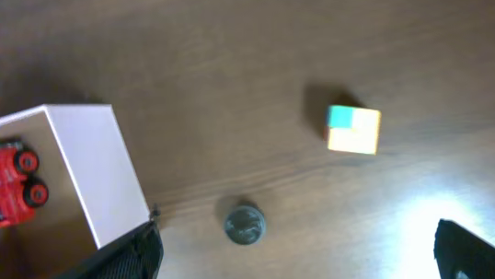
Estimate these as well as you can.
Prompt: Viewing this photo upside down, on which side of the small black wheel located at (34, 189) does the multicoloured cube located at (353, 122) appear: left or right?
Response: Left.

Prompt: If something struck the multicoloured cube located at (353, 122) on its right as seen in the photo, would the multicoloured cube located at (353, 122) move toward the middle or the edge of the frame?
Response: The middle.

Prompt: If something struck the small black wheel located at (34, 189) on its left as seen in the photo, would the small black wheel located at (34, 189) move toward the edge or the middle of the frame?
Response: The middle.

